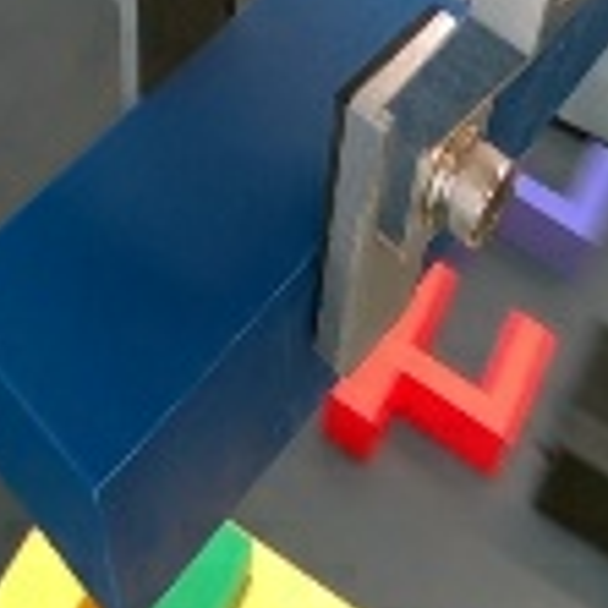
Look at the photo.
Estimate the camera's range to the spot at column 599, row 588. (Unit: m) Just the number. 0.464
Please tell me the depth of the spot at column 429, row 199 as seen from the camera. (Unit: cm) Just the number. 12.7
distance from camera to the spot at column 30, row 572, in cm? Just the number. 37.7
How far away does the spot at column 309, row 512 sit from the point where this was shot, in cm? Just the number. 46.9
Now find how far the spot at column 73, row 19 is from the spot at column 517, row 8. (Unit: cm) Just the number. 45.4
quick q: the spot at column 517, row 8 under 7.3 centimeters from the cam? no
